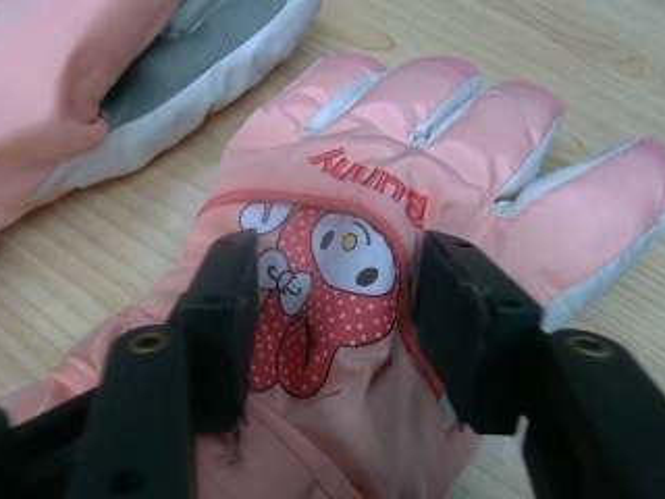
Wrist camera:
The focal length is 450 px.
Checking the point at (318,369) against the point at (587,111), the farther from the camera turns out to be the point at (587,111).
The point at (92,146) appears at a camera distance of 116 millimeters.
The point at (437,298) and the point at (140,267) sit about 88 millimeters from each other.
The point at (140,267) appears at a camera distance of 130 millimeters.
